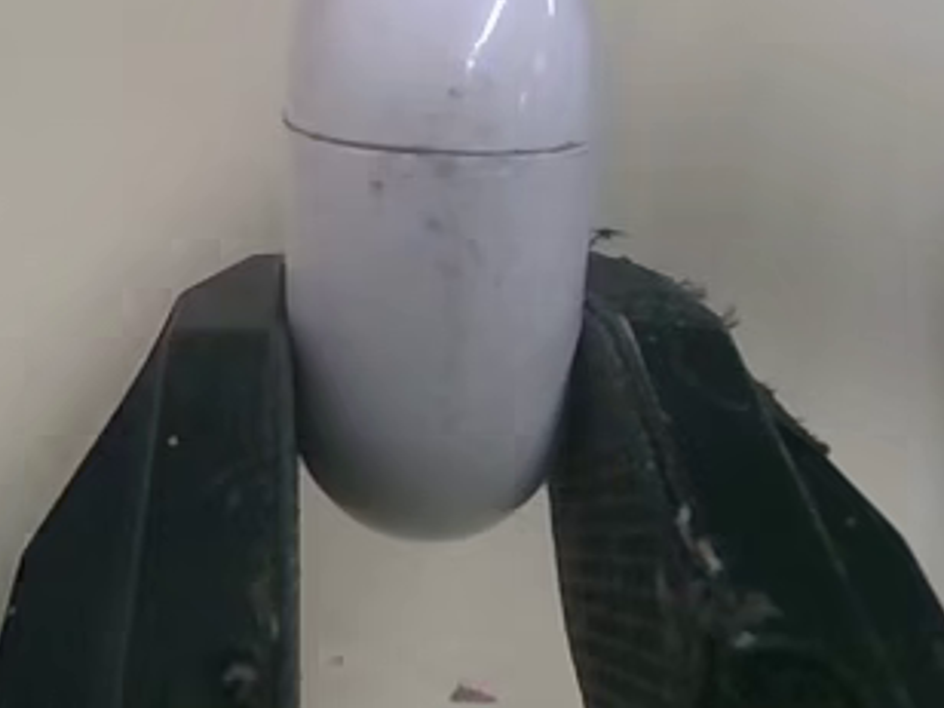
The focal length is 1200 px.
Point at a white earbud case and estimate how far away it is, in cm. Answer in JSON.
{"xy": [436, 191], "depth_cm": 7.1}
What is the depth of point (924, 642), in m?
0.061
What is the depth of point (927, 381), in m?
0.247
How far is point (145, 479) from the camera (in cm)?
6.6
